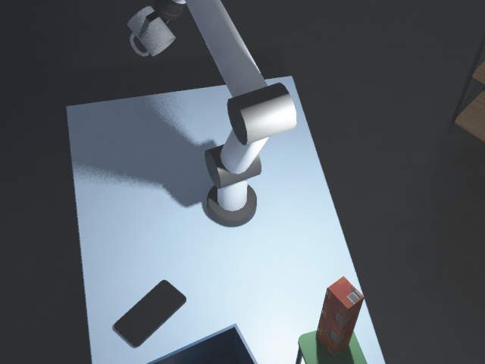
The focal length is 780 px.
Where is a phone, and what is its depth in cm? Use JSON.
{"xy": [150, 313], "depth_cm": 173.3}
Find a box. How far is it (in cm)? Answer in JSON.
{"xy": [339, 315], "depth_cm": 128.0}
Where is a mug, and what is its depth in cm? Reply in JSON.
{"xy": [153, 34], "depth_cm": 203.6}
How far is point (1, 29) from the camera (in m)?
3.125
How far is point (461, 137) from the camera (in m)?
2.862
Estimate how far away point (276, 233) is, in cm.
187.2
